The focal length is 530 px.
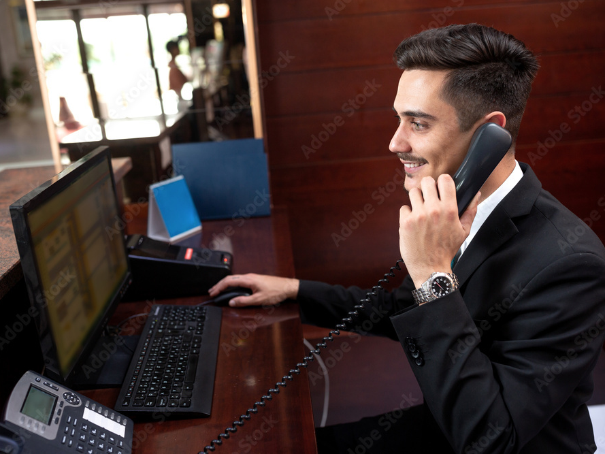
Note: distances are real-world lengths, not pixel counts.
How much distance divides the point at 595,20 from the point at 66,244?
2.93 meters

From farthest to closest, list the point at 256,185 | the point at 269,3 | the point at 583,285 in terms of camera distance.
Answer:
the point at 269,3 → the point at 256,185 → the point at 583,285

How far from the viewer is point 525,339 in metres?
1.02

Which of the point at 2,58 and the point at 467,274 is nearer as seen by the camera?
the point at 467,274

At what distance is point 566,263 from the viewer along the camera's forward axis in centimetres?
101

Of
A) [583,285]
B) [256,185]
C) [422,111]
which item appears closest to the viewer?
[583,285]

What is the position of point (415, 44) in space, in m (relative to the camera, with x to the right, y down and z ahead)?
(0.26, -0.42, 1.23)

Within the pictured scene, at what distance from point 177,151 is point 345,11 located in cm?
121

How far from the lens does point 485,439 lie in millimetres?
976

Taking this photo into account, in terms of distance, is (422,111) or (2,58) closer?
(422,111)

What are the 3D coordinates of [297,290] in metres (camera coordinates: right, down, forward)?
(-0.02, 0.18, 1.55)

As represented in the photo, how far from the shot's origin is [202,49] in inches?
111

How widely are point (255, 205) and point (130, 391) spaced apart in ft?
4.25

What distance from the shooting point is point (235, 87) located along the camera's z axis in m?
2.84

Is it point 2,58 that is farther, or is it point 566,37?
point 2,58

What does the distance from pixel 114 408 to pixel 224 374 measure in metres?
0.24

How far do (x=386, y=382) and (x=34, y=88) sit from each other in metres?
9.84

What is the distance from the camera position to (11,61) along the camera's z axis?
953 cm

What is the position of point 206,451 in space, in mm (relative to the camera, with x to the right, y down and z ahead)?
(-172, 402, 946)

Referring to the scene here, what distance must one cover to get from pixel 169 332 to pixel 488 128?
2.91ft

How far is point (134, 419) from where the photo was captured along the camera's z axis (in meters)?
1.04

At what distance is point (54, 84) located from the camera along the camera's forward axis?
2.78 m

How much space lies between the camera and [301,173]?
9.73ft
